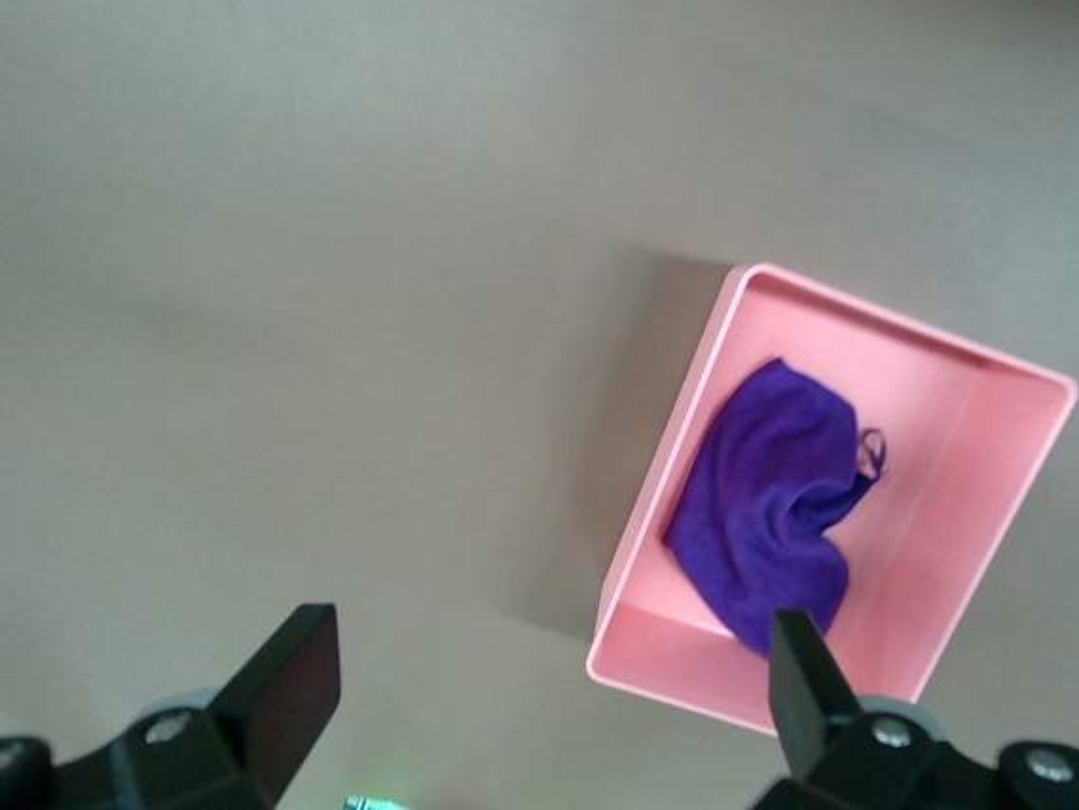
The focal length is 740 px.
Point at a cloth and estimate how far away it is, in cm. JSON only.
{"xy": [767, 490], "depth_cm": 56.4}
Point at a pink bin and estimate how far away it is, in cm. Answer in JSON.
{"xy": [960, 471], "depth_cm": 57.1}
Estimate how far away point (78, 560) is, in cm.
61.8
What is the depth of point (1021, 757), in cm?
9.8
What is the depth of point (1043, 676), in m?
0.646
